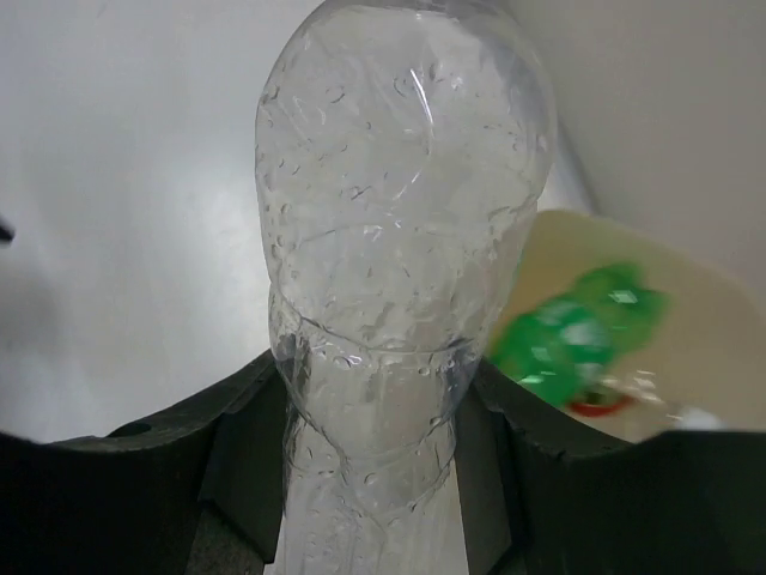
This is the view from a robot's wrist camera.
end effector to the green bottle at (575, 337) axial:
7 centimetres
the bin at (694, 298) left/right of gripper:
right
lateral correction for the green bottle at (575, 337):
right
end effector to the bin at (694, 298) axial:
11 centimetres
